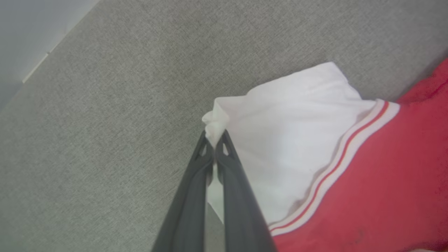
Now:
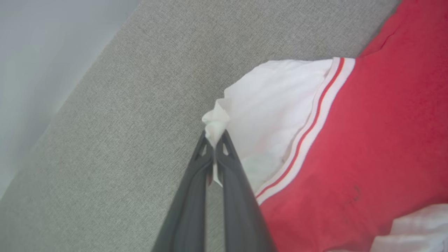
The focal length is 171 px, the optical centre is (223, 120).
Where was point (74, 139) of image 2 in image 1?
[39, 136]
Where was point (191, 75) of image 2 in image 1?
[203, 82]
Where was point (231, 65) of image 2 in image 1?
[256, 79]
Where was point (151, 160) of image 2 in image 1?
[141, 178]
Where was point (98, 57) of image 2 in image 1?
[76, 30]
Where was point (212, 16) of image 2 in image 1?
[243, 7]
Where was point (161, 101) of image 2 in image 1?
[161, 109]
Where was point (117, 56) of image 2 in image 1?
[103, 34]
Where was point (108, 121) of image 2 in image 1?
[86, 121]
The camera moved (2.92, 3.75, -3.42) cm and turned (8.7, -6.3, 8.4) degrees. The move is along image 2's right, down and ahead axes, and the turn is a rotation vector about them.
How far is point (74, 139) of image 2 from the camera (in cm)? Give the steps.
In image 1: (39, 136)
Lens distortion: too large to triangulate
Estimated depth ≈ 18.7 cm
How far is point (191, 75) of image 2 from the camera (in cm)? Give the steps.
In image 1: (203, 82)
Lens distortion: small
Without the rotation = (203, 82) rotated by (-8.7, 6.3, -8.4) degrees = (219, 111)
Disparity in y = 111 - 75 = 36 px
Pixels from centre = 111 - 120 = -9 px
Depth = (focal length · move down - pixels from centre · move ahead) / disparity = (171 · 3.75 - (-9) · (-3.42)) / 36 = (641.25 - 30.78) / 36 = 610.47 / 36 = 17.0 cm
